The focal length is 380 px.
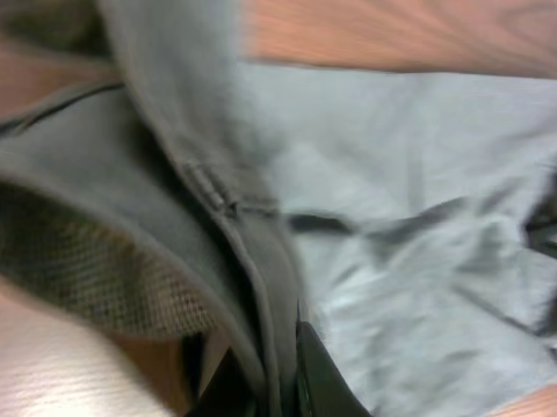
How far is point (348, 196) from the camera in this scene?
27.1 cm

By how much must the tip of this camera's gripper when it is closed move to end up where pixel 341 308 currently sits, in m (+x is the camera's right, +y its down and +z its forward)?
(0.045, 0.035, 0.163)

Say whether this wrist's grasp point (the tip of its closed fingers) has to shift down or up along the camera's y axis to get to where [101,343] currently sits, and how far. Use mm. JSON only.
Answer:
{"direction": "down", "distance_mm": 42}

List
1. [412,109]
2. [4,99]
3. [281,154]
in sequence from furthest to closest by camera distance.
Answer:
[412,109] > [281,154] > [4,99]

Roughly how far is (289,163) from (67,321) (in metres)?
0.162

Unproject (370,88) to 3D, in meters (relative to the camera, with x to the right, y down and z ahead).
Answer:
(0.074, -0.096, 0.300)

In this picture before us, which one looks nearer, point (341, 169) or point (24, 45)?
point (24, 45)

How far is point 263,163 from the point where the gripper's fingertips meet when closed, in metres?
0.161

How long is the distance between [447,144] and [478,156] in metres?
0.032

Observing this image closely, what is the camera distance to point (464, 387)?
0.287m

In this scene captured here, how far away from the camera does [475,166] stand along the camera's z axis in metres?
0.322

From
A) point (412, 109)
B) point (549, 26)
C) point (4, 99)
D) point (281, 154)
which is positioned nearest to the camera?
point (4, 99)

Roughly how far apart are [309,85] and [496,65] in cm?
23.1

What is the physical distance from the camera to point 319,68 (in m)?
0.286

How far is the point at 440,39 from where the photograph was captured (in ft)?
1.146

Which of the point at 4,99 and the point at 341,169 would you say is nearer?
the point at 4,99

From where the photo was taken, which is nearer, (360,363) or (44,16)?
(44,16)

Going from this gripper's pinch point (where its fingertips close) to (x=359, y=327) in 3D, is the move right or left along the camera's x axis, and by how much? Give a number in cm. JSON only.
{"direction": "right", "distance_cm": 5.7}

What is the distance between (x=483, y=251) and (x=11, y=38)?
1.187 ft

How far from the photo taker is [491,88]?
321 millimetres

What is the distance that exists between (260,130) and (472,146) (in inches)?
7.57

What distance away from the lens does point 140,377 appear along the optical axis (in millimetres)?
216

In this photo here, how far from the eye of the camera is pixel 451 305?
29.4 centimetres

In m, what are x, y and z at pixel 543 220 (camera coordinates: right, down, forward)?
(0.242, 0.011, 0.341)

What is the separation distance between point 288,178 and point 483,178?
18.6 centimetres

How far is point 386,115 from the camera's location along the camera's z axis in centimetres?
30.1

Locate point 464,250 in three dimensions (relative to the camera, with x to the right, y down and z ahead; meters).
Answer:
(0.153, 0.035, 0.308)
